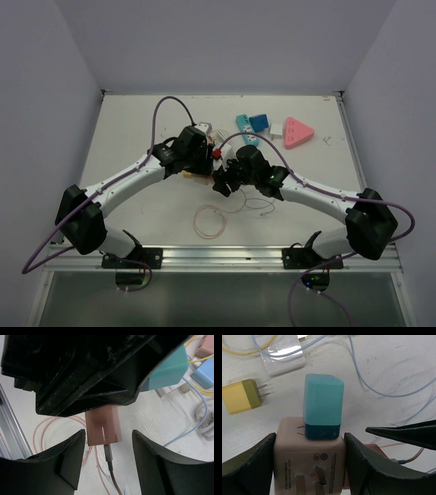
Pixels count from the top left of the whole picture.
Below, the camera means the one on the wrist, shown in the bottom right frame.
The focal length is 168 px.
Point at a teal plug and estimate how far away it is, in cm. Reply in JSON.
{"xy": [323, 408], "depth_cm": 11.5}
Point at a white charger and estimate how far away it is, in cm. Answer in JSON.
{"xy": [284, 366], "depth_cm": 23.0}
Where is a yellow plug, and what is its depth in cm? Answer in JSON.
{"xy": [241, 396], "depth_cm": 22.5}
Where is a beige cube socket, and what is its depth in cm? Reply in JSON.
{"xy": [309, 467], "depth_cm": 12.2}
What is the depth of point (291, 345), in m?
0.226
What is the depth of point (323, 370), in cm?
27.1
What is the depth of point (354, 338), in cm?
27.3
